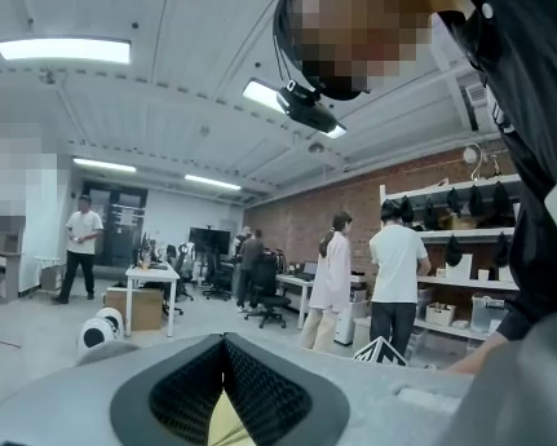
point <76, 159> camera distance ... 2.21 meters
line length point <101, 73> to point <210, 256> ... 4.02 meters
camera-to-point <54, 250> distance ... 2.27 meters
